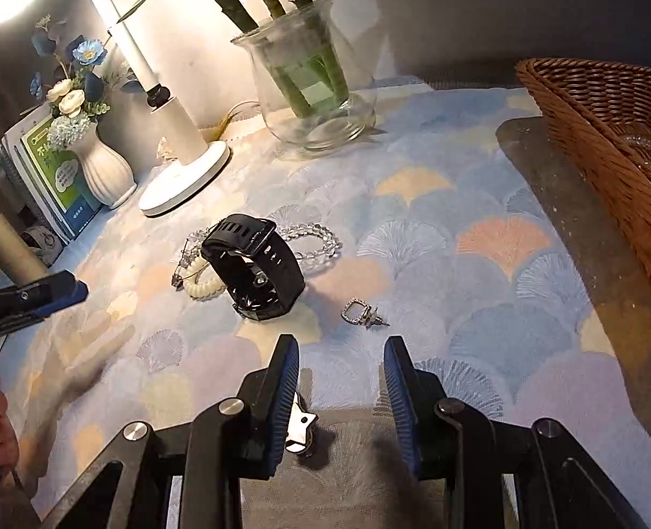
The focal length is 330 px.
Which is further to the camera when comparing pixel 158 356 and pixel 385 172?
pixel 385 172

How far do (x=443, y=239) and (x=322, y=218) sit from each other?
0.10m

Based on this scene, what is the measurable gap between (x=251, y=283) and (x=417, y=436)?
0.17 m

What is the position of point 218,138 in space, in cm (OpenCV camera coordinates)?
(-18.2, -21.1, 50.3)

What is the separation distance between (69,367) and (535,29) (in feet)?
2.16

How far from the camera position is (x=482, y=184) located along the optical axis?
217 mm

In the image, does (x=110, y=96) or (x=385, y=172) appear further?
(x=110, y=96)

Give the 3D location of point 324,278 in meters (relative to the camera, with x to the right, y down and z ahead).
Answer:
(0.000, 0.009, 0.212)

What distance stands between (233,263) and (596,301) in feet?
0.72

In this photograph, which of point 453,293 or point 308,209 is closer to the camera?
point 453,293

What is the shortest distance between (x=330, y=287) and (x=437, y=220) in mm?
84

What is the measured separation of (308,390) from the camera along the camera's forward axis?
0.527 ft

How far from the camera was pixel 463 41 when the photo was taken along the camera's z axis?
0.31 meters

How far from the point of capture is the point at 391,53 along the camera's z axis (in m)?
0.36

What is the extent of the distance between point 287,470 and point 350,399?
0.05m

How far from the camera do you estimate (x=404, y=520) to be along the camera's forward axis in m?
0.10

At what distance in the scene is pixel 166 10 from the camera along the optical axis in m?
0.36

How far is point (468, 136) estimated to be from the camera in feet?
0.88

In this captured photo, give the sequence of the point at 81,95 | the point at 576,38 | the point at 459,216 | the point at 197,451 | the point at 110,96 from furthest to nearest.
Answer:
the point at 110,96
the point at 81,95
the point at 576,38
the point at 459,216
the point at 197,451

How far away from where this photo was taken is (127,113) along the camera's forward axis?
0.53 m

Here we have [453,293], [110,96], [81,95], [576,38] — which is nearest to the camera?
[453,293]

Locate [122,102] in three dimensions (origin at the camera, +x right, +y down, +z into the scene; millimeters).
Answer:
(-417, -323, 512)

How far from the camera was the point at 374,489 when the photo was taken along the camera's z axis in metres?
0.11
